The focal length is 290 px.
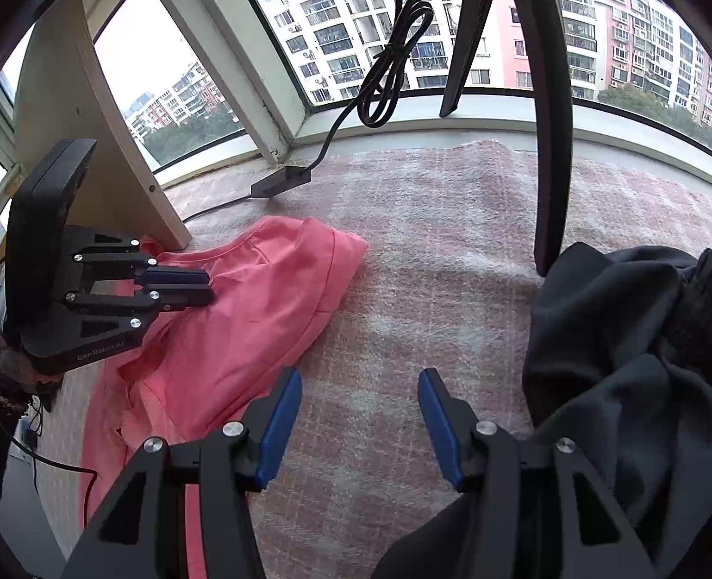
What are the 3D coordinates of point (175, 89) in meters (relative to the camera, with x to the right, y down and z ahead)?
(-0.252, -0.283, 0.263)

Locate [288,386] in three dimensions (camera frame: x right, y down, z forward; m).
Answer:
(-0.026, 0.037, 0.103)

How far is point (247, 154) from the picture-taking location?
0.309 metres

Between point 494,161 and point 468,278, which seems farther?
point 494,161

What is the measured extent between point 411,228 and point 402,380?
96 mm

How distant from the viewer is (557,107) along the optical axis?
0.260 feet

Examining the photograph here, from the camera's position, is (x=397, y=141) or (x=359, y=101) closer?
(x=359, y=101)

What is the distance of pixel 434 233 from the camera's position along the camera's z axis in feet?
0.559

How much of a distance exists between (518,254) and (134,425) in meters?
0.303

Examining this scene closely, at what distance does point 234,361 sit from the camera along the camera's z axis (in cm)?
15.6

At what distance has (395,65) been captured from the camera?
0.109m

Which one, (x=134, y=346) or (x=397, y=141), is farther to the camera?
(x=397, y=141)

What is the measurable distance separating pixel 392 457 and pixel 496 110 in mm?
283

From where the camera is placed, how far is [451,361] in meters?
0.129

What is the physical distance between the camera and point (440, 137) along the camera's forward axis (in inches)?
8.75

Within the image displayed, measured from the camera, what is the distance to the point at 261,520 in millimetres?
110

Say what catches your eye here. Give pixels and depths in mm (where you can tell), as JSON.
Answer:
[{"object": "pink garment", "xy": [265, 306], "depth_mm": 166}, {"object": "dark grey garment", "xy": [636, 343]}, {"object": "tripod leg", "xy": [550, 153], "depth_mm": 95}]

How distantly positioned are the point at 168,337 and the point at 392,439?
18.6 centimetres
